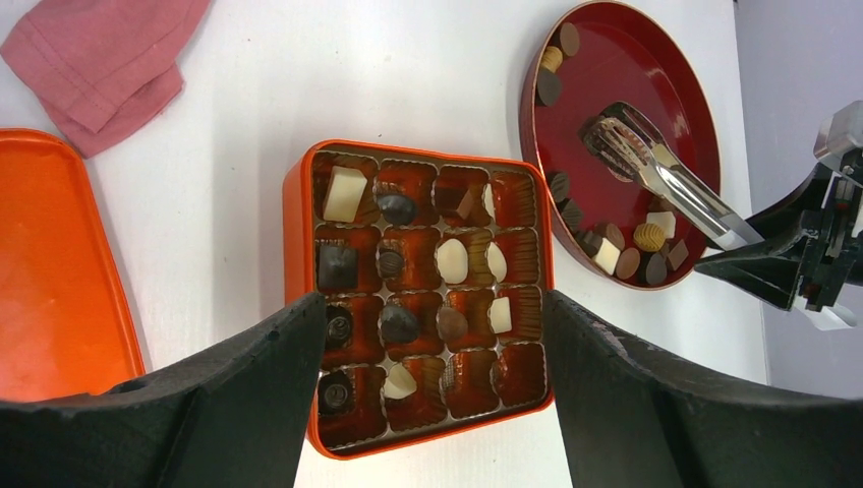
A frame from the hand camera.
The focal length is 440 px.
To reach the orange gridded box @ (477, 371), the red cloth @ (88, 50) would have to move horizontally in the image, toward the right.
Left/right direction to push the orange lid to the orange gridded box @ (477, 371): right.
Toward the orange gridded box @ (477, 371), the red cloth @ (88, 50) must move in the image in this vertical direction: down.
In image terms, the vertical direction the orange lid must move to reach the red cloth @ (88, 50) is up.
